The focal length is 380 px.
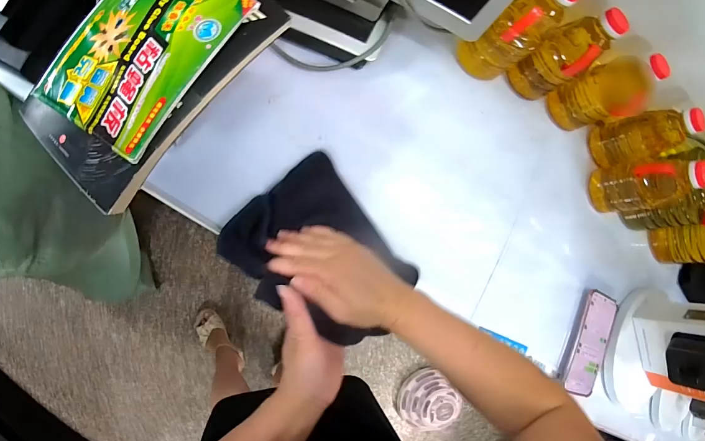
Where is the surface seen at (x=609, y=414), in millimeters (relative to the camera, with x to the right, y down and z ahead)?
(425, 315, 465)

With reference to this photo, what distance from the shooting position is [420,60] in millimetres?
482

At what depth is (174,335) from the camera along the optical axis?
1122mm

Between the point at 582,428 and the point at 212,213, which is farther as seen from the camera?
the point at 212,213

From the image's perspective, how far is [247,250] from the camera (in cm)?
38.0

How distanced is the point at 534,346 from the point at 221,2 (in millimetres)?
550

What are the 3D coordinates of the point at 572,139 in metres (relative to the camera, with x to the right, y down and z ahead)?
(0.339, -0.129, 0.511)

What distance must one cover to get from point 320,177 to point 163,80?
201mm

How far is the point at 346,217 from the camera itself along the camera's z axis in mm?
422

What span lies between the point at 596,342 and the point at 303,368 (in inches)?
17.42

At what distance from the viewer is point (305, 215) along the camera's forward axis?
40.9cm

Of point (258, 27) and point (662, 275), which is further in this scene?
point (662, 275)

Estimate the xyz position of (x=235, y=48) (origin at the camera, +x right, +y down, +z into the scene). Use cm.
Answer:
(-10.0, -14.7, 29.3)

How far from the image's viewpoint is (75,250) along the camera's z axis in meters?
0.696

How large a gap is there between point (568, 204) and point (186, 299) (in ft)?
3.654

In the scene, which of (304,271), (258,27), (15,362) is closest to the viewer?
(258,27)

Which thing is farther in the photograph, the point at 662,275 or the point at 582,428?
the point at 662,275

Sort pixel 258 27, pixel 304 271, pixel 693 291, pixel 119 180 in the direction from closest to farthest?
pixel 119 180, pixel 258 27, pixel 304 271, pixel 693 291

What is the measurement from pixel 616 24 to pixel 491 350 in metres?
0.378

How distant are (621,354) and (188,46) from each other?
69.3 centimetres

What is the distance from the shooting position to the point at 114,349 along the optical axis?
107.8 cm

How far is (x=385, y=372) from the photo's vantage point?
1.244 metres

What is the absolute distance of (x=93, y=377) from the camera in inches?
41.47
